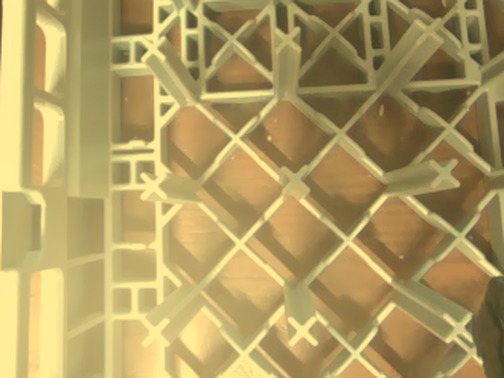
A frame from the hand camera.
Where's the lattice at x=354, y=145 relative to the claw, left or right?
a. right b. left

a

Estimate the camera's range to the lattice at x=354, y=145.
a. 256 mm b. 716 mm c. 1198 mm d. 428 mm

a

